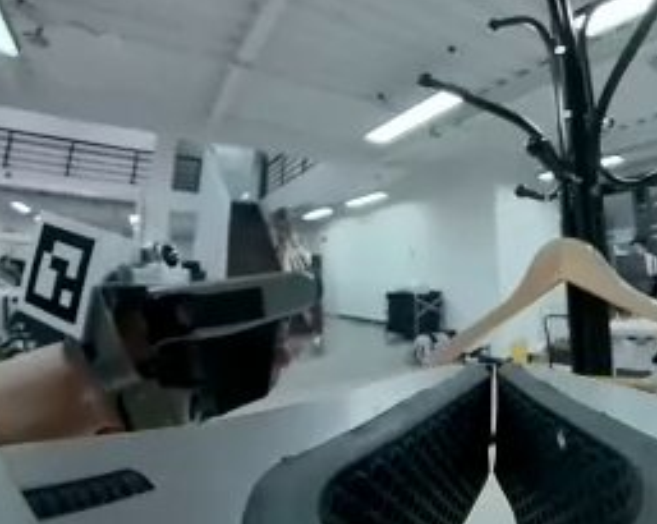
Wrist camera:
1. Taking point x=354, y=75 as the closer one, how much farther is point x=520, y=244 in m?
about 1.31 meters
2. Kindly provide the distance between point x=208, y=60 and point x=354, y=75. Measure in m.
about 1.22 meters
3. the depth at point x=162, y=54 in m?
about 3.04 meters
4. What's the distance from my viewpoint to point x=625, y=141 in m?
about 3.42 meters
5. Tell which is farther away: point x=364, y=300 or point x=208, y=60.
point x=364, y=300
